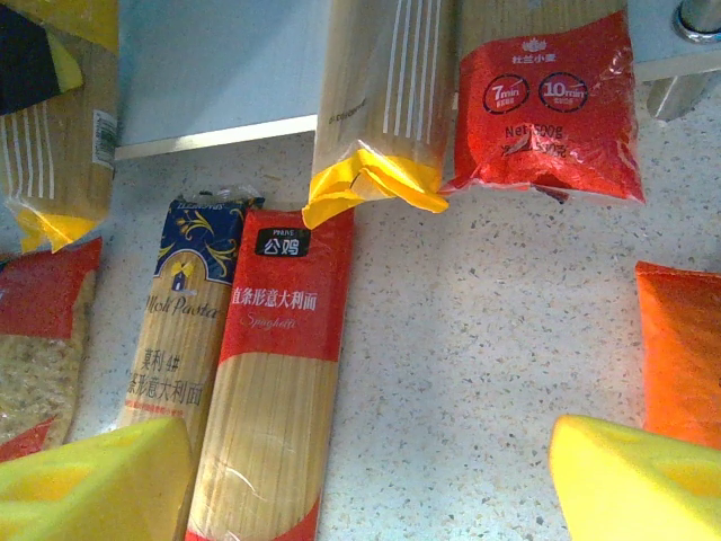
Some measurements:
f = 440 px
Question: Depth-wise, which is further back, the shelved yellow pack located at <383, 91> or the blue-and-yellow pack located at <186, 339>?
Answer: the blue-and-yellow pack

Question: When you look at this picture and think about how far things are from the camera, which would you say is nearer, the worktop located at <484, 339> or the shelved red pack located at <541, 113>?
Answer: the shelved red pack

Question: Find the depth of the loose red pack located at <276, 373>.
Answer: 273 millimeters

